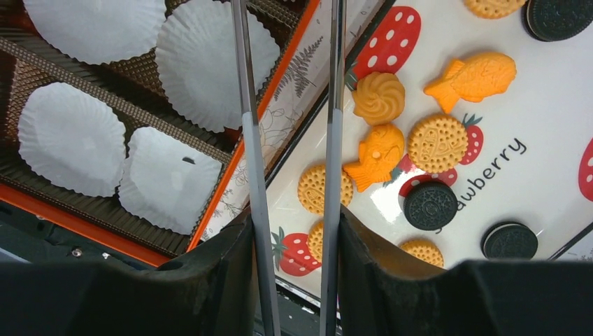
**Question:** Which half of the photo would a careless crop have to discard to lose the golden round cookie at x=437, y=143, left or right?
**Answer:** Right.

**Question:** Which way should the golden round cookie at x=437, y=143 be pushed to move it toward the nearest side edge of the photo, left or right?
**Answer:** Right.

